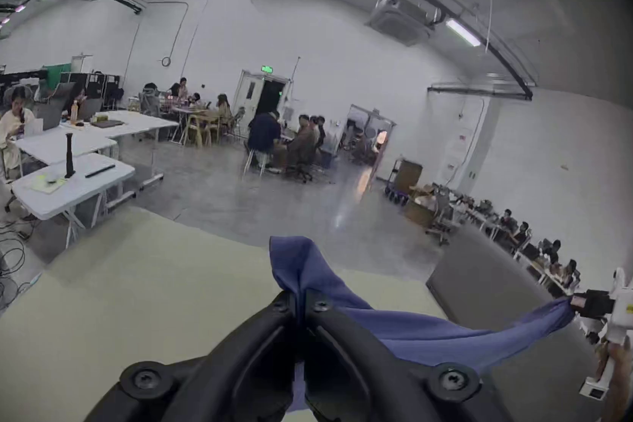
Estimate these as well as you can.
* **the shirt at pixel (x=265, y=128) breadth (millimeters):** 488
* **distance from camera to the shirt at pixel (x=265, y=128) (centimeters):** 326
